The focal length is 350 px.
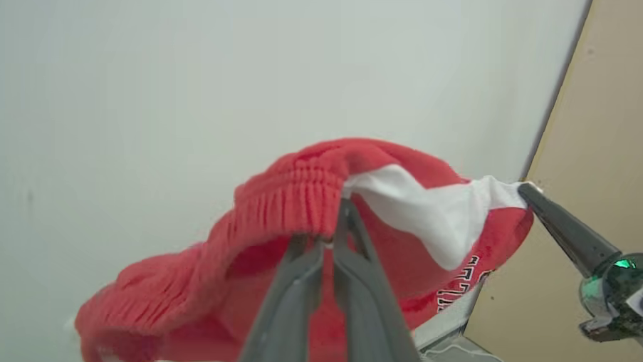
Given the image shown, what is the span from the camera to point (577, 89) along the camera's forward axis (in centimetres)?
96.5

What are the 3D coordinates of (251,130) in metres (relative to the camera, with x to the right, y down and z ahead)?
(-0.095, -0.068, 0.466)

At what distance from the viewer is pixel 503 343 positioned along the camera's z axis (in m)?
1.19

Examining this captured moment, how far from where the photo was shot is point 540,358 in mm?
1108

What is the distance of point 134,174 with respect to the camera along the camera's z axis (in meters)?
0.39

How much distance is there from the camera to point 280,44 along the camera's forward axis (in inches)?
17.76

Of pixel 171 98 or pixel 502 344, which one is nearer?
pixel 171 98

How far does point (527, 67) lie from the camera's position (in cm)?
94.1

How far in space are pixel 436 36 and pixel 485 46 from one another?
0.655ft

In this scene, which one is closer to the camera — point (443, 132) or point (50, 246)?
point (50, 246)

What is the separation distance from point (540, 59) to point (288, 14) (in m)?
0.87

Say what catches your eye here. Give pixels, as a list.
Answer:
- garment [296, 191]

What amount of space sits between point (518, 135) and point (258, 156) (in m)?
0.89

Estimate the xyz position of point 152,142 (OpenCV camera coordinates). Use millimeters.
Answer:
(-192, -43, 390)

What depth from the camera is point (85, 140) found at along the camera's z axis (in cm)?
34.7

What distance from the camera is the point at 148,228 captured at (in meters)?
0.42

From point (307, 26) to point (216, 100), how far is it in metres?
0.16
